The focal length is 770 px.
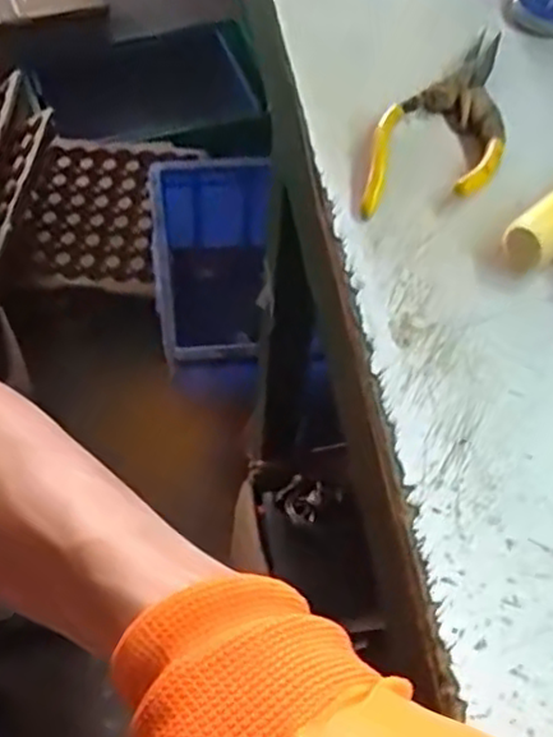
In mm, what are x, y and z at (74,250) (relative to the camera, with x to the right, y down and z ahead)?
(-319, -180, 1255)

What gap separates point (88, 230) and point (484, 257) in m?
1.021

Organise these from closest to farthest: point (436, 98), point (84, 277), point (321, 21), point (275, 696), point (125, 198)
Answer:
1. point (275, 696)
2. point (436, 98)
3. point (321, 21)
4. point (84, 277)
5. point (125, 198)

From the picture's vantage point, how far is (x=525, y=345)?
0.344 metres

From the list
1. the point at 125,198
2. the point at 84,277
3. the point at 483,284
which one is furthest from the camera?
the point at 125,198

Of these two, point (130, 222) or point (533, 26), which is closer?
point (533, 26)

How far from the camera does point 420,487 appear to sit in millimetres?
297

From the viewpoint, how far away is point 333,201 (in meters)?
0.391

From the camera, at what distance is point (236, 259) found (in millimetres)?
1155

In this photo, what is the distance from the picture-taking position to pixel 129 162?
4.615 feet

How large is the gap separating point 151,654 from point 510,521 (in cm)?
15.4

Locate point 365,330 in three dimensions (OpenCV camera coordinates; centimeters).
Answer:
(3.9, -1.5, 34.1)

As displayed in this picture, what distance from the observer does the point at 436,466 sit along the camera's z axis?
0.305 m

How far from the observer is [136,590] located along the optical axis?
223 mm

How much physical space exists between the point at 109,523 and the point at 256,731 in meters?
0.110

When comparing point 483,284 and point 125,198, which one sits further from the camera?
point 125,198

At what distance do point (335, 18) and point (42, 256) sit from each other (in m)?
0.861

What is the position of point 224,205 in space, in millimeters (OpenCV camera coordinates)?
(-74, -225, 1133)

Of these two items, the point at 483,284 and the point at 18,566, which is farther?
the point at 483,284

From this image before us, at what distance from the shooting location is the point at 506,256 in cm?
37.7

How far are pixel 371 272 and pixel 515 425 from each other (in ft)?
0.318

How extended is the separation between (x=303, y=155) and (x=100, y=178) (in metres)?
1.031

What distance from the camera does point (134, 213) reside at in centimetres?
131.4
